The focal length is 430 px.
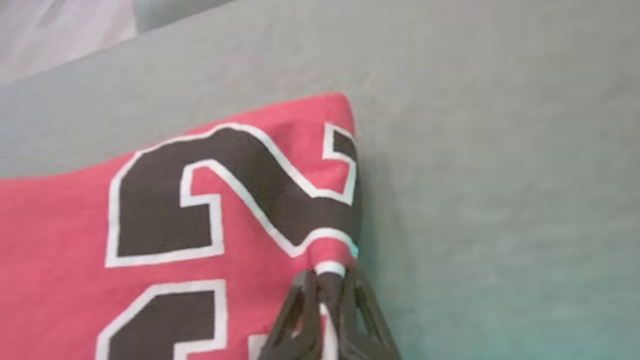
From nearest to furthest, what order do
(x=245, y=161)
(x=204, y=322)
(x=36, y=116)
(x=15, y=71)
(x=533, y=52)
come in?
1. (x=204, y=322)
2. (x=245, y=161)
3. (x=533, y=52)
4. (x=36, y=116)
5. (x=15, y=71)

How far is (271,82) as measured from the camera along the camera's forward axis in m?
0.192

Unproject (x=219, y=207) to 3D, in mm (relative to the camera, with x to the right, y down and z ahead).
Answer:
(-25, 7, 106)

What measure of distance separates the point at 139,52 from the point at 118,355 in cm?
22.2

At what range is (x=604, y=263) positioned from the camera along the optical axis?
0.099 meters

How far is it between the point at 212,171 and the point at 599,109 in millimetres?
114

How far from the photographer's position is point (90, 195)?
0.118 meters

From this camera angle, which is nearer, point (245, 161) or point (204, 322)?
point (204, 322)

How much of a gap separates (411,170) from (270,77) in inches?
3.49

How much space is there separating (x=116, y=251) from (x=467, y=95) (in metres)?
0.120

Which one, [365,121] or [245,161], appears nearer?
[245,161]

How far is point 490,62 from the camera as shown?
15.7cm

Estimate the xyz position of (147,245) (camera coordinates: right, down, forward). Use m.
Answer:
(-0.043, 0.016, 0.105)

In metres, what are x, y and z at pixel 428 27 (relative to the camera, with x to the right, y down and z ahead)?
(0.044, -0.061, 0.184)

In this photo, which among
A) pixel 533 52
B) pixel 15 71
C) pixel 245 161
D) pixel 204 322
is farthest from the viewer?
pixel 15 71

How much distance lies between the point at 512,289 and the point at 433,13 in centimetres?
13.0

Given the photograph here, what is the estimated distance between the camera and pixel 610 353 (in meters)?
0.087

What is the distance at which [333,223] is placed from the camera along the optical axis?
0.102 meters

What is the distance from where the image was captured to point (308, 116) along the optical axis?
12.7cm

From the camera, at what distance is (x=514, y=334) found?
0.095m

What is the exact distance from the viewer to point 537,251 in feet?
0.349

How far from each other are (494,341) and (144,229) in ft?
0.298

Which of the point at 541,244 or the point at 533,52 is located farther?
the point at 533,52
